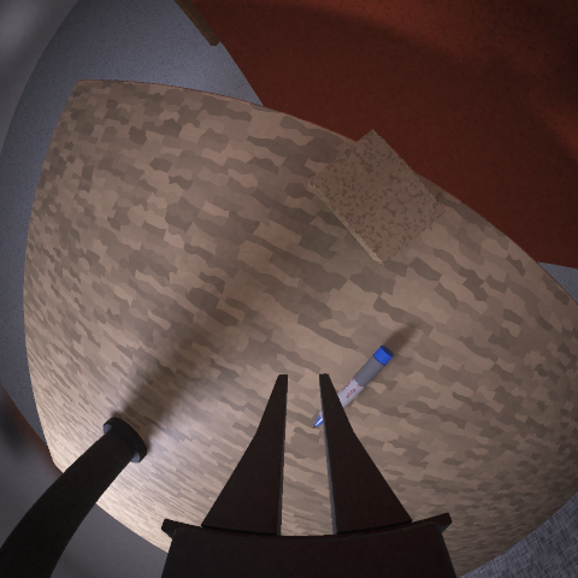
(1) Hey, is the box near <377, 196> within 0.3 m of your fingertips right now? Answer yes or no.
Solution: yes
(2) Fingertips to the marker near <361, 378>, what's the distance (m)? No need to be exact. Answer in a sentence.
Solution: The gap between the jaw tips and the marker near <361, 378> is about 0.08 m.
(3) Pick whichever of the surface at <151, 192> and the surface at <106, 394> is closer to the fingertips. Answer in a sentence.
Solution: Relative to the fingertips, the closer of the surface at <151, 192> and the surface at <106, 394> is the surface at <151, 192>.
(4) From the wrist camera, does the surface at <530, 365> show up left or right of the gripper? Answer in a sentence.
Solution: With respect to the fingers, the surface at <530, 365> is located on the right.
